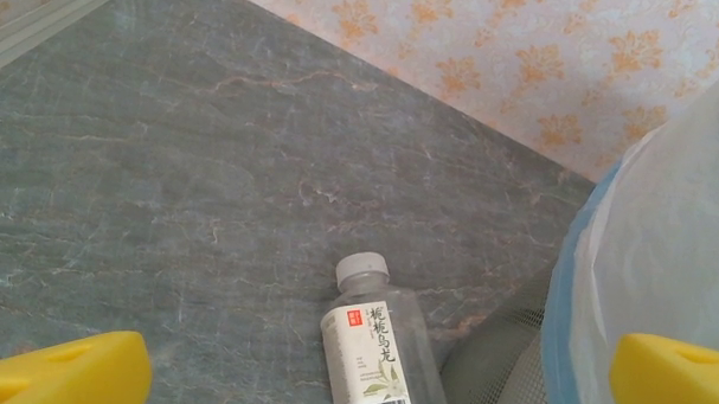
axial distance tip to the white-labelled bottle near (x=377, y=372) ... 6 inches
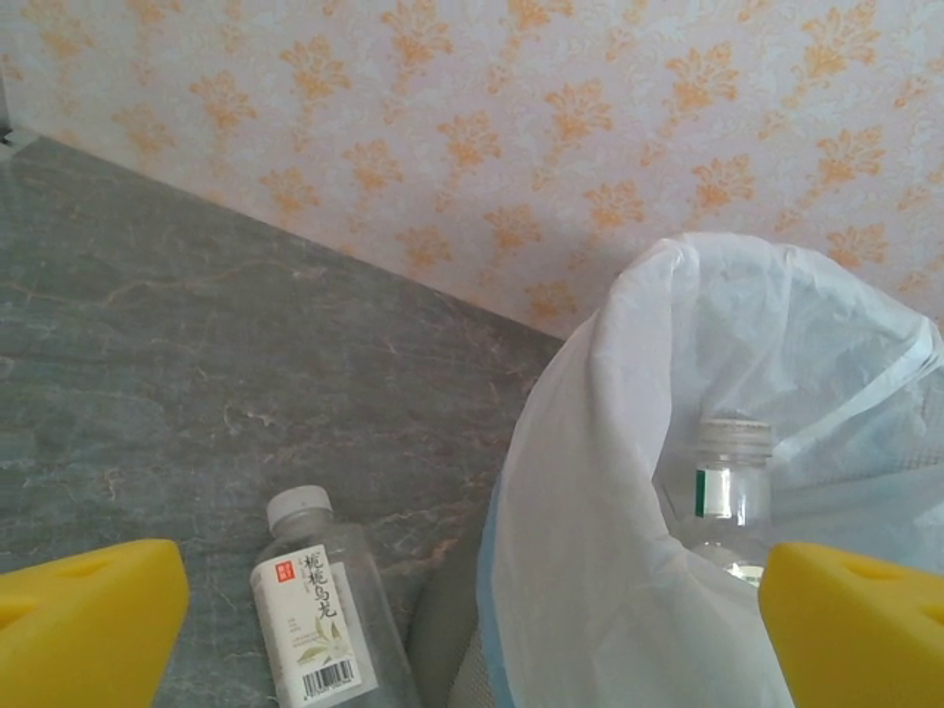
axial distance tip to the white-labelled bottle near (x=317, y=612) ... 6 inches
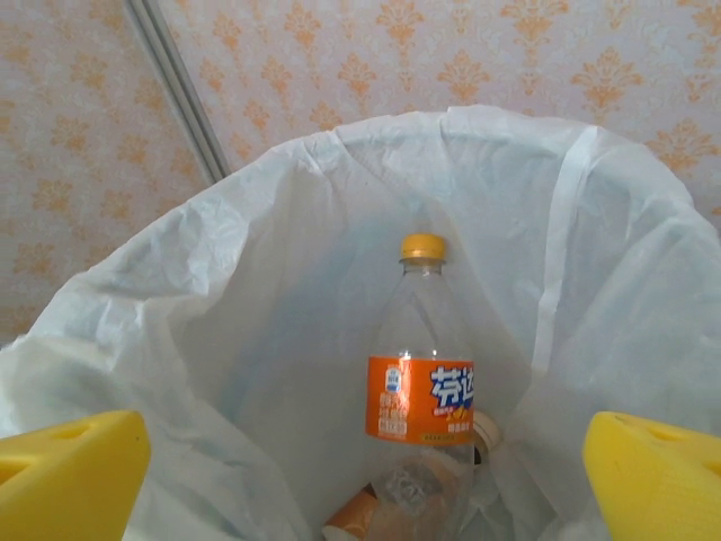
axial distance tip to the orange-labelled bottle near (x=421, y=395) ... 5 inches
